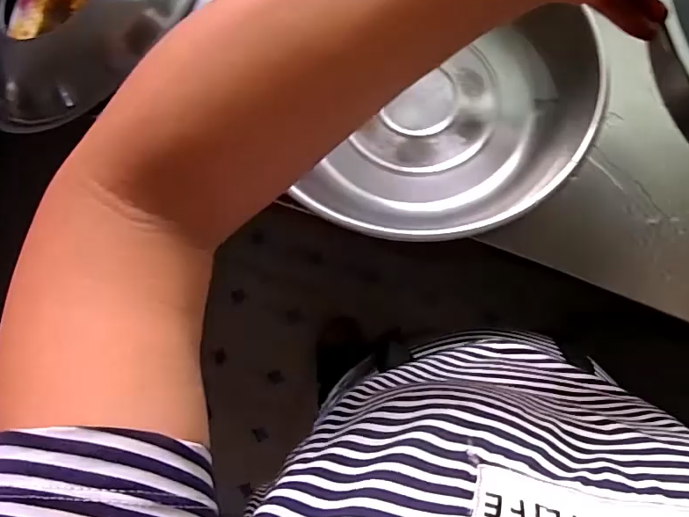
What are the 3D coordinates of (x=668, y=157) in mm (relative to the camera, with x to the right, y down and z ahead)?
(328, -116, 482)

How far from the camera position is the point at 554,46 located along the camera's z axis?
496 millimetres

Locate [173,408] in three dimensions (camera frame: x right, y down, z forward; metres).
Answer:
(-0.054, 0.043, 0.156)

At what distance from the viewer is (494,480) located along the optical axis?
0.195 m

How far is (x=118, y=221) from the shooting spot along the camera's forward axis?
15.0 cm

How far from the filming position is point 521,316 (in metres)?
1.223

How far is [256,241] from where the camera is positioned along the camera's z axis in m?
1.378

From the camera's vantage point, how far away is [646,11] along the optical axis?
0.212 m

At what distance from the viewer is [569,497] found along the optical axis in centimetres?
19.7

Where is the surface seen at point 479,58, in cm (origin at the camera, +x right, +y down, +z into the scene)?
(12.4, -20.2, 50.4)

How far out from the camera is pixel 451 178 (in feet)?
1.546

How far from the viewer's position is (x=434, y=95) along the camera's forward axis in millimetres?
501
